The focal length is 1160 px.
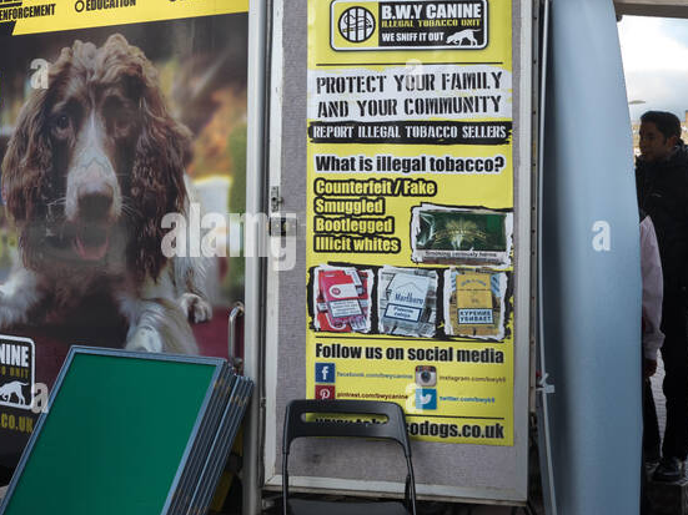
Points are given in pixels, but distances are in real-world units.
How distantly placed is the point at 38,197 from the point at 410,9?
6.62ft

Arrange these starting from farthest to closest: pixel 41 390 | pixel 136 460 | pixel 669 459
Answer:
1. pixel 669 459
2. pixel 41 390
3. pixel 136 460

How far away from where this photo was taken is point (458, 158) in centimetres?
485

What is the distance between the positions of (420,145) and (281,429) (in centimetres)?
133

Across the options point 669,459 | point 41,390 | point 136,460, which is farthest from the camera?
point 669,459

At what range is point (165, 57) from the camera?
5.17 meters

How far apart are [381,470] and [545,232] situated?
46.9 inches

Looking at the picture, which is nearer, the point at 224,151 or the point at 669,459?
the point at 224,151

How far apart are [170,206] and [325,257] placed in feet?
2.52

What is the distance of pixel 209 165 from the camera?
5.07 metres

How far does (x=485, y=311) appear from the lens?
190 inches

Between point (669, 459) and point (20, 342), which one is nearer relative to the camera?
point (20, 342)

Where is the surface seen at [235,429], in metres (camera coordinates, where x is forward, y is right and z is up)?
(4.50, -0.43, -0.68)

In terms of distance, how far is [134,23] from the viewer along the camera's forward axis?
5280 mm

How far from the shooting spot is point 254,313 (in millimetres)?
4895

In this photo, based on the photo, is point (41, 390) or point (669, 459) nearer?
point (41, 390)

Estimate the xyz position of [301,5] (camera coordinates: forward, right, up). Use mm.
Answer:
(4883, -183, 1054)

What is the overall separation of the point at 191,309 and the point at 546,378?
1.55 meters

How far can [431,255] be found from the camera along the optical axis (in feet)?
16.0

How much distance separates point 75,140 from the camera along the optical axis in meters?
5.42

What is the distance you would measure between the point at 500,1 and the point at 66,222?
7.27ft

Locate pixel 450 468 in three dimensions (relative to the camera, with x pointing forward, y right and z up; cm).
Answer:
(483, 43, -87)

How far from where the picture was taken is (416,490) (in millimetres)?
4791
